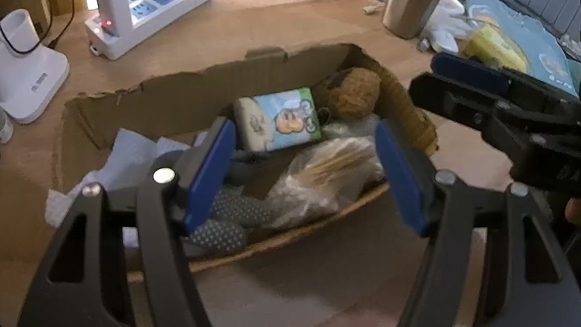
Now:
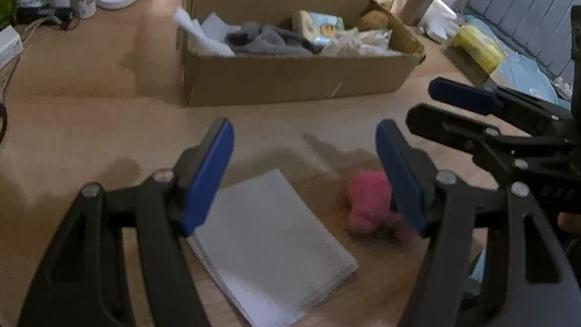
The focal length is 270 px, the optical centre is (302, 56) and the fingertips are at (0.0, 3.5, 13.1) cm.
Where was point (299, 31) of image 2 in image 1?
[243, 138]
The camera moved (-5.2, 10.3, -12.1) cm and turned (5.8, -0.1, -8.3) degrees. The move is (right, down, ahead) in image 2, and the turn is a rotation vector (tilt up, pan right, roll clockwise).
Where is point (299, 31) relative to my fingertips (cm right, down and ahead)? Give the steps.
Same point in image 1: (243, 138)
Lens distortion: small
With the camera's turn undone = (243, 138) rotated by (-5.8, 0.1, 8.3) degrees = (228, 159)
Shift in y = 159 - 31 = 128 px
Pixels from centre = 159 - 56 = 103 px
Depth = (focal length * move down - pixels from centre * move ahead) / shift = (270 * 10.3 - 103 * (-12.1)) / 128 = (2781 - (-1246.3)) / 128 = 4027.3 / 128 = 31.5 cm
Right of the camera = (x - centre x) * depth / focal length = (299 - 302) * 31.5 / 270 = -0.3 cm
Down from the camera = (y - centre y) * depth / focal length = (31 - 56) * 31.5 / 270 = -2.9 cm
Offset = (right, down, depth) - fingertips = (-0.3, -2.9, 31.5) - (0.0, 3.5, 13.1) = (-0.3, -6.4, 18.4) cm
Would closing now pinch that exact spot? no
